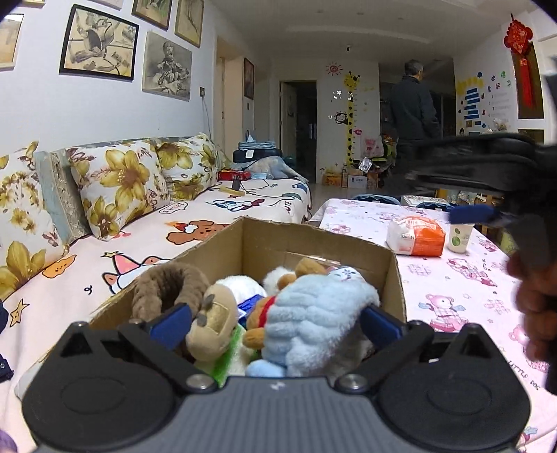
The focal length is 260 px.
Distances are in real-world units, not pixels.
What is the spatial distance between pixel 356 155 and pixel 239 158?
2456 millimetres

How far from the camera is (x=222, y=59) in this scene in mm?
2382

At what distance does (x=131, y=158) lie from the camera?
848mm

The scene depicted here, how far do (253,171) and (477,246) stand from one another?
1.581 m

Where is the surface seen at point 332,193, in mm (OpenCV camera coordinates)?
(749, -695, 3423)

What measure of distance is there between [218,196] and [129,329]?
51.84 inches

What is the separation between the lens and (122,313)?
159 mm

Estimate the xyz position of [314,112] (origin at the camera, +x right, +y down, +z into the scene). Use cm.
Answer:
(66.1, -236.1, 419.7)

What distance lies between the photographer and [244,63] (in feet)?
8.060

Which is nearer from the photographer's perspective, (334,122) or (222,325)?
(222,325)

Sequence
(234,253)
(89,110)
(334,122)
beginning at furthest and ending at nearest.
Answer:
(334,122) → (89,110) → (234,253)

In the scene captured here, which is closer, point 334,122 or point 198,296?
point 198,296

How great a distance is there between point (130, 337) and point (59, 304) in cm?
52.5

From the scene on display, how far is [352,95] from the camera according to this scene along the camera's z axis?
3412 mm

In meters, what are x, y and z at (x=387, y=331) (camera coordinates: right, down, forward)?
(0.048, 0.037, 0.101)

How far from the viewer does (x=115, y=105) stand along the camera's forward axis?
977 mm

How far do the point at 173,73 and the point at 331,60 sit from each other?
9.798 ft

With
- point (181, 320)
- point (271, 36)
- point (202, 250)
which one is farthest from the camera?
point (271, 36)

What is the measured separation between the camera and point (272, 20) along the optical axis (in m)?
2.036

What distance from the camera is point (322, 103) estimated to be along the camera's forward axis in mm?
3573

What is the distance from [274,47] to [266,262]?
371.3 centimetres

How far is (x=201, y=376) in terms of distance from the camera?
62mm

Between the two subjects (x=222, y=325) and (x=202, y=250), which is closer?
(x=222, y=325)
